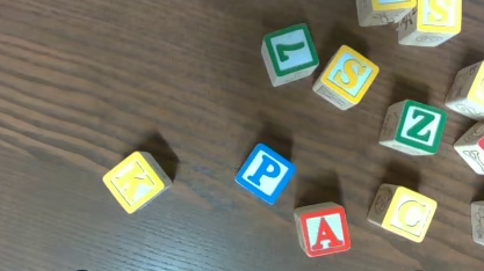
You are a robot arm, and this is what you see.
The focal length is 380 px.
Query: In the robot's view, is the blue block near <268, 170> wider than 0.01 m?
Result: Yes.
Query: Does the blue block near <268, 170> appear to the left or to the right of the cube near <412, 130> in the frame?
Result: Left.
